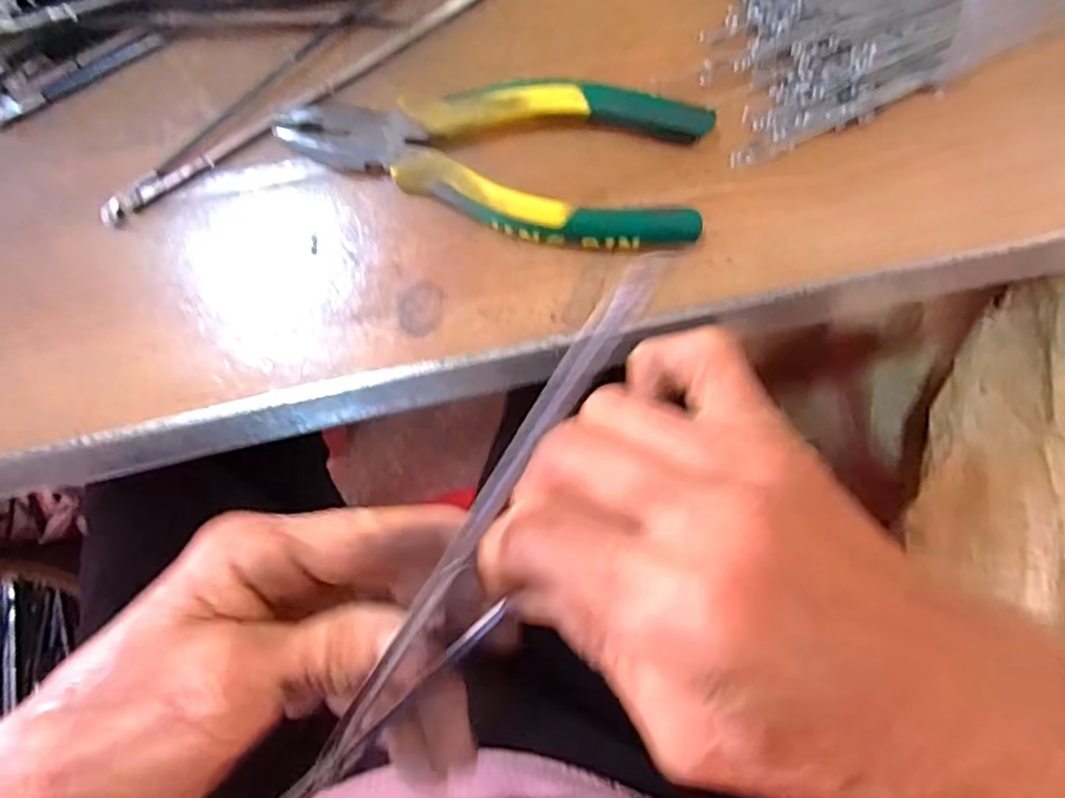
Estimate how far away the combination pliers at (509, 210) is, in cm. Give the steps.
Edges: (298, 153), (697, 210)
True size across the view ≈ 15.0 cm
Size in the image = √((697 - 298)² + (210 - 153)²) = 403 px
Focal length ≈ 670 px
Distance from the camera = focal length × true size / size in the image = 670 × 15.0 / 403 = 24.9 cm
